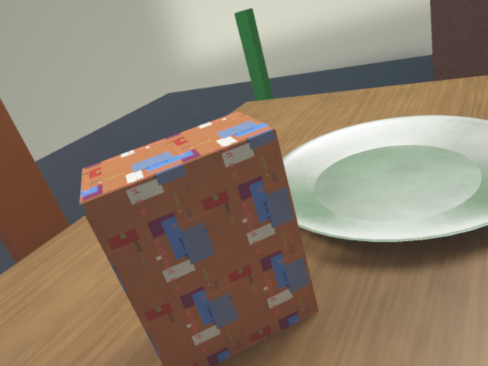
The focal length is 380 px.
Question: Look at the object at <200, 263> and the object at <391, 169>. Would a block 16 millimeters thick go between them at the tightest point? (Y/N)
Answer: Y

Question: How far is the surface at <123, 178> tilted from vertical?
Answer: 90°

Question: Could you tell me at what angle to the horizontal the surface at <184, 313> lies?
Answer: 90°

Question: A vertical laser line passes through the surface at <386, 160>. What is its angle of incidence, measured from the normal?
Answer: 0°

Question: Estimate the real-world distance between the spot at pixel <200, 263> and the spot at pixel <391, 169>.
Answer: 278 millimeters

